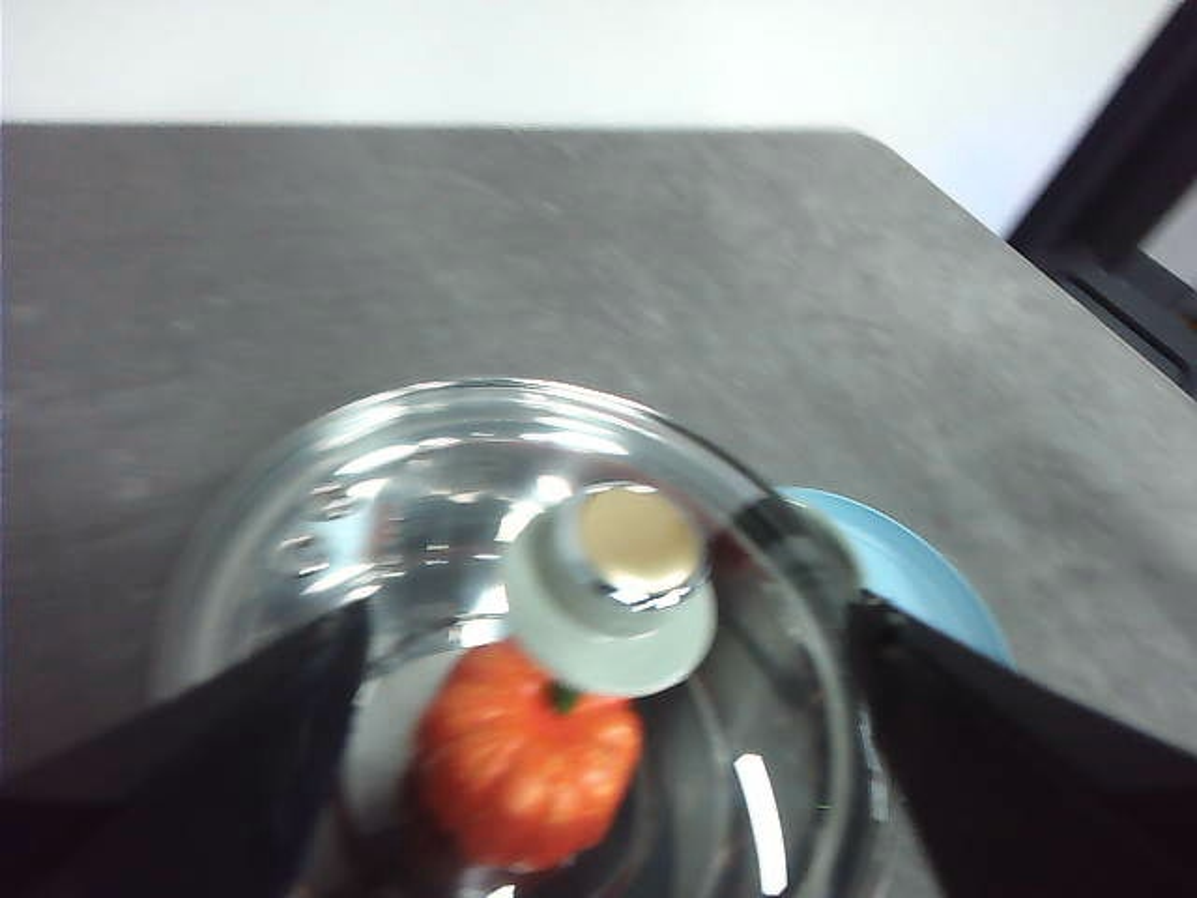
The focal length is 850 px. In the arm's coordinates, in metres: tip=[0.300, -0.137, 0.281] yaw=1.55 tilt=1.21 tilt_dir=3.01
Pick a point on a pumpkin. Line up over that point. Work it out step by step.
Pumpkin: pixel (524, 753)
Spot straight below the gripper: below the image
Offset right in the image ≈ 0.015 m
Offset up in the image ≈ 0.055 m
Image right, in the arm's axes = (cos(yaw), sin(yaw)) = (cos(1.55), sin(1.55)) = (0.021, 1.000)
Image up, in the arm's axes = (-sin(yaw), cos(yaw)) = (-1.000, 0.021)
Move = offset right × image right + offset up × image up = 0.015 × (0.021, 1.000) + 0.055 × (-1.000, 0.021) = (-0.055, 0.016) m
Goal = tip + move = (0.300, -0.137) + (-0.055, 0.016) = (0.245, -0.121) m
Length of the move = √((-0.055)² + 0.016²) = 0.057 m
Lined up before the move (within 0.02 m)? 0.057 ≥ 0.02, so no
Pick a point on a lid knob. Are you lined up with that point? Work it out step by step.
Lid knob: pixel (614, 586)
Spot straight below the gripper: below the image
Offset right in the image ≈ 0.022 m
Offset up in the image ≈ 0.066 m
Image right, in the arm's axes = (cos(yaw), sin(yaw)) = (cos(1.55), sin(1.55)) = (0.021, 1.000)
Image up, in the arm's axes = (-sin(yaw), cos(yaw)) = (-1.000, 0.021)
Move = offset right × image right + offset up × image up = 0.022 × (0.021, 1.000) + 0.066 × (-1.000, 0.021) = (-0.066, 0.023) m
Goal = tip + move = (0.300, -0.137) + (-0.066, 0.023) = (0.234, -0.114) m
Length of the move = √((-0.066)² + 0.023²) = 0.070 m
Lined up (within 0.02 m)? 0.070 ≥ 0.02, so no
